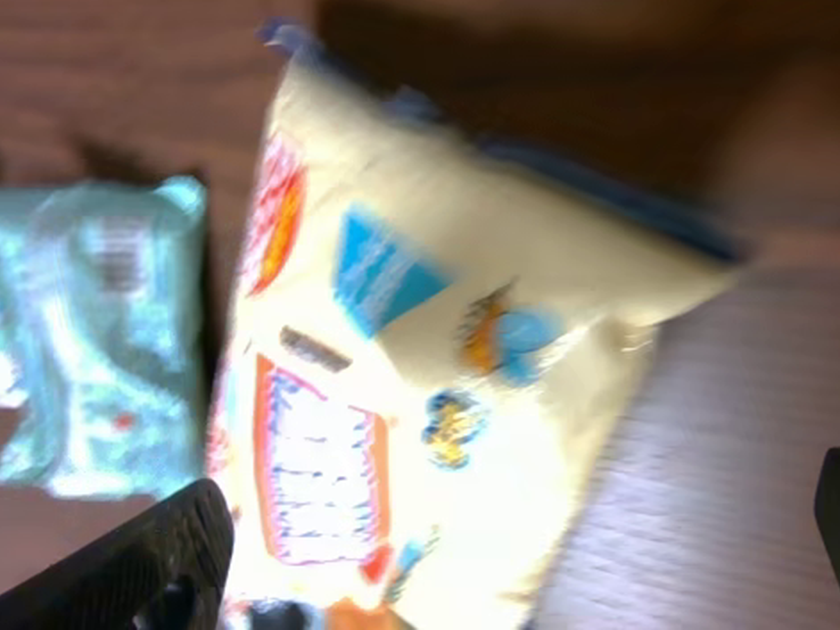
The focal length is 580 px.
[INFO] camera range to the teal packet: 0.18 m.
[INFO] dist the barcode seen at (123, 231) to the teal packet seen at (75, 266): 0.02 m.
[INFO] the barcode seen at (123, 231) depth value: 0.19 m.
